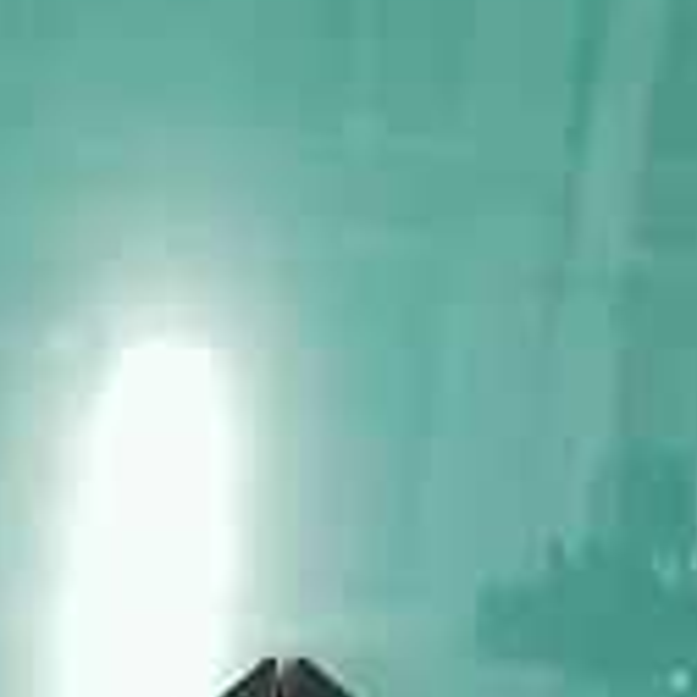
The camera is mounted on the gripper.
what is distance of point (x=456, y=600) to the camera approx. 0.380 metres
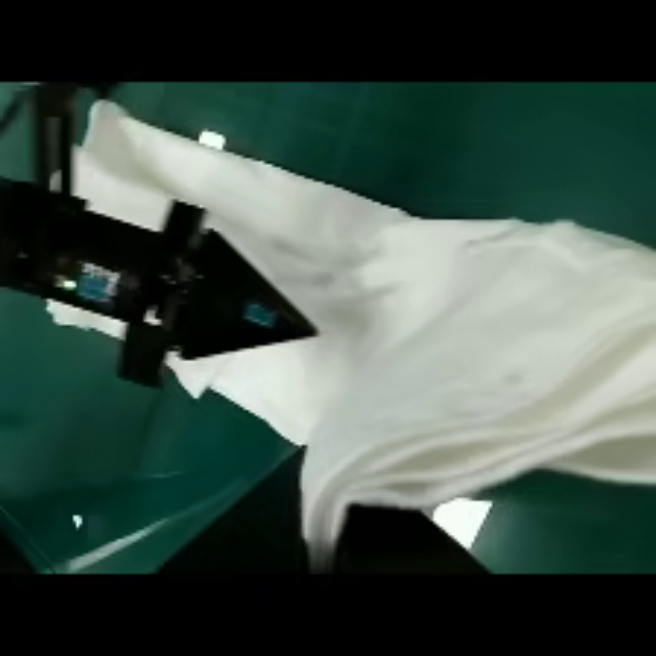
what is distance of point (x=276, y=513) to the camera approx. 0.125 metres
